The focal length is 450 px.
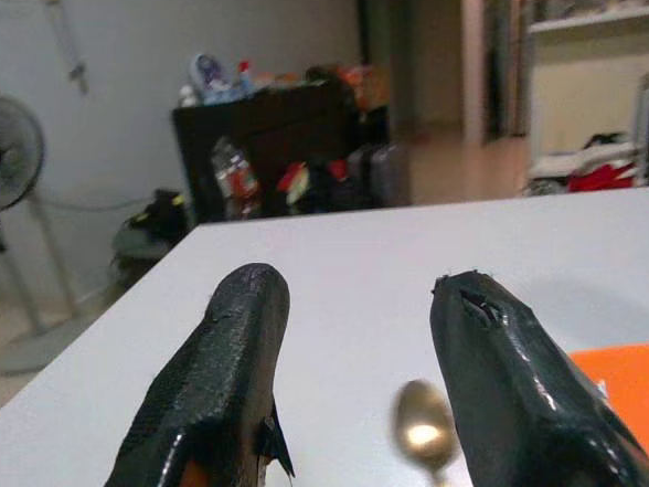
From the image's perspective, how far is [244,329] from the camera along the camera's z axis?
72 millimetres

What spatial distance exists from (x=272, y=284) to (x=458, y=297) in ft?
0.12

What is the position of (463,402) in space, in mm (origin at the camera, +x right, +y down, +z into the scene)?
(24, 28, 78)

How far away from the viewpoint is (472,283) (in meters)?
0.08

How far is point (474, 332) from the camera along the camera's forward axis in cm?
7.6

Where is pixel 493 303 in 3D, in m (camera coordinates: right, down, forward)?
(0.028, 0.010, 0.075)

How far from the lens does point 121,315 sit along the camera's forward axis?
541mm

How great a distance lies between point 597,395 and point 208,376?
0.05m

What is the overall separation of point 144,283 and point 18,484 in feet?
1.10

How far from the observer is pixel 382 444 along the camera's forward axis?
0.29 meters

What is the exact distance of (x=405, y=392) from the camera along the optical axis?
30.1 cm

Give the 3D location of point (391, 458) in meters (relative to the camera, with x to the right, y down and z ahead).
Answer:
(0.042, 0.136, 0.283)

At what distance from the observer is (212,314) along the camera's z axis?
0.258ft

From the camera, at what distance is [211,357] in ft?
0.22

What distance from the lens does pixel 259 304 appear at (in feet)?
0.26
